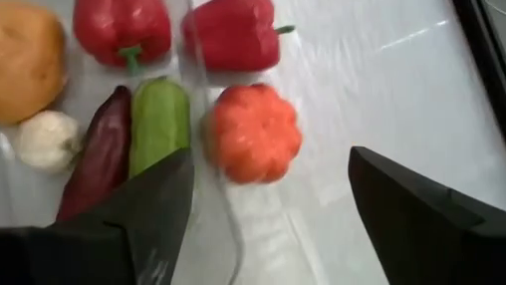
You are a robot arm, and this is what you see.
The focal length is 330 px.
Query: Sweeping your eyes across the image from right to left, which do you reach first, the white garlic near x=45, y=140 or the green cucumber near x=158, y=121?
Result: The green cucumber.
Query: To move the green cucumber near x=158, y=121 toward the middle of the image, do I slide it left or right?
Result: Right.
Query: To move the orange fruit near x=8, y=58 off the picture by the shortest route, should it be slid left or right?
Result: Left.
